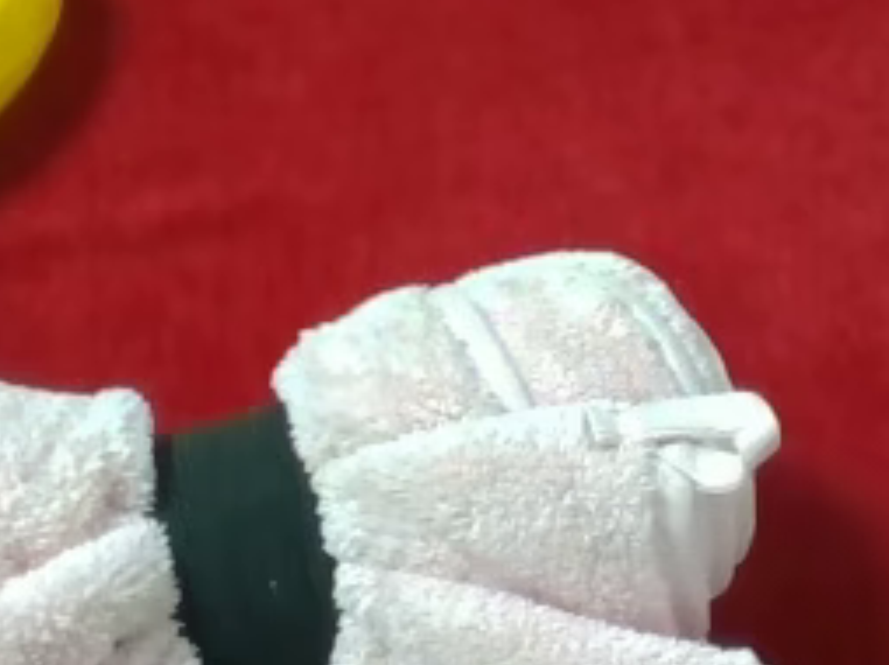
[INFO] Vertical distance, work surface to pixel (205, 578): 64 mm.
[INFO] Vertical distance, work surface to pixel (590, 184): 0 mm.
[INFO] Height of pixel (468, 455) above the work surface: 83 mm.
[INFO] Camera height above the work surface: 372 mm.
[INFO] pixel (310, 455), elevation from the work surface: 72 mm.
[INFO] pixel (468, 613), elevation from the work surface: 70 mm.
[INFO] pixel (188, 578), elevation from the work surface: 65 mm.
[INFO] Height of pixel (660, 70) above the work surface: 0 mm.
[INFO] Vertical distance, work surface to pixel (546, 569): 75 mm.
